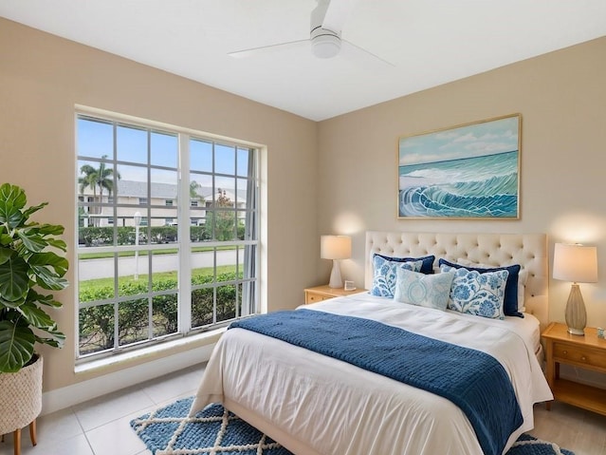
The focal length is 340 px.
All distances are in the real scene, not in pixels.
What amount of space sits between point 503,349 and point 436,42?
2.23 m

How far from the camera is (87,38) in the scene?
2545 millimetres

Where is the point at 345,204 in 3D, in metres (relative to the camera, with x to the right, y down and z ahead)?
(0.54, -0.29, 4.28)

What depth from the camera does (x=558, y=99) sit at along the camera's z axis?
2759mm

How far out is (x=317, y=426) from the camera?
1.72 m

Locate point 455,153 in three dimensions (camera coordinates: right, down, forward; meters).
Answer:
(1.51, -0.73, 3.32)

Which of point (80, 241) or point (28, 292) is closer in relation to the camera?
point (28, 292)

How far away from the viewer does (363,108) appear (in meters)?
4.05

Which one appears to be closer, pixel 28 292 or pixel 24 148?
pixel 28 292

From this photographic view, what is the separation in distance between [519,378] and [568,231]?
4.77 feet

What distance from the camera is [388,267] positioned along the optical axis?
327 cm

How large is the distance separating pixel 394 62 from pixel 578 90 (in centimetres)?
145

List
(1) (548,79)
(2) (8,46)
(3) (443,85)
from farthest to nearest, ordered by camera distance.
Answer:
1. (3) (443,85)
2. (1) (548,79)
3. (2) (8,46)

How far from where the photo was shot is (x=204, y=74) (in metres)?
3.14

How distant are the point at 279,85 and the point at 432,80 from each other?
151 cm

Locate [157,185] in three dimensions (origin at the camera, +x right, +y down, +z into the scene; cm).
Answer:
(-138, -40, 321)

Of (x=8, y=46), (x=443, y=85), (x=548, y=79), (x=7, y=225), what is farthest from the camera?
(x=443, y=85)

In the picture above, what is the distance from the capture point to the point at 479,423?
1.45 meters

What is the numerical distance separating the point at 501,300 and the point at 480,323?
0.33 metres

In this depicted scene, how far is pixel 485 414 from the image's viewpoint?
1.53m

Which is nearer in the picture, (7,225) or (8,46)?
(7,225)

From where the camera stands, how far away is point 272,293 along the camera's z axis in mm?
4034

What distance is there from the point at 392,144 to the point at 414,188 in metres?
0.59
